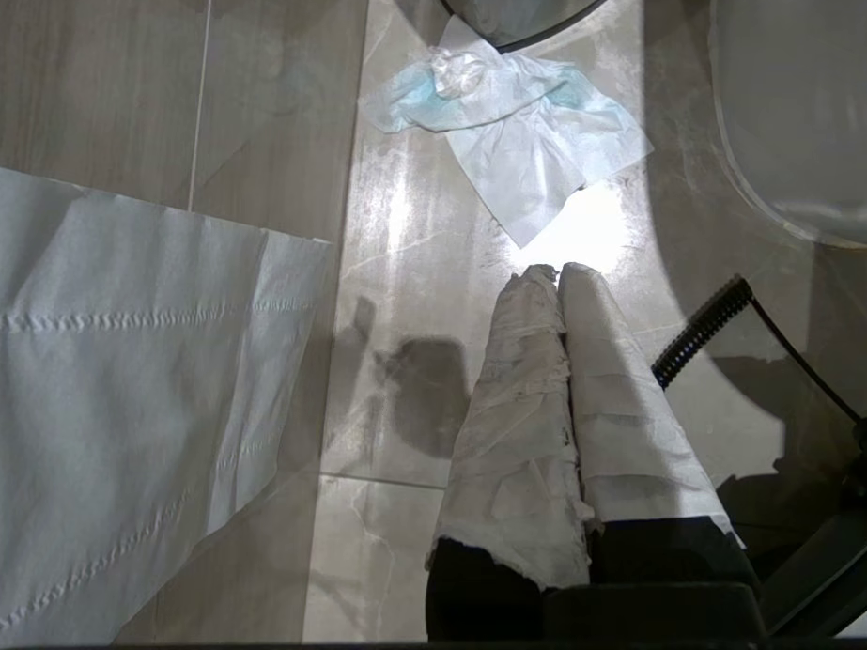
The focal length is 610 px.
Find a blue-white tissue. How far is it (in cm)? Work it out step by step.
Pixel: (544, 136)
Edges: (466, 172), (558, 62)
Size in the image = sqrt((558 - 466)^2 + (172 - 62)^2) = 143 px
Real size: about 13.7 cm
Distance = focal length * real size / size in the image = 610 * 13.7 / 143 = 58.4 cm
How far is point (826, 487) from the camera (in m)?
0.605
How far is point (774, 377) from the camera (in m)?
0.600
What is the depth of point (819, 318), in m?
0.597
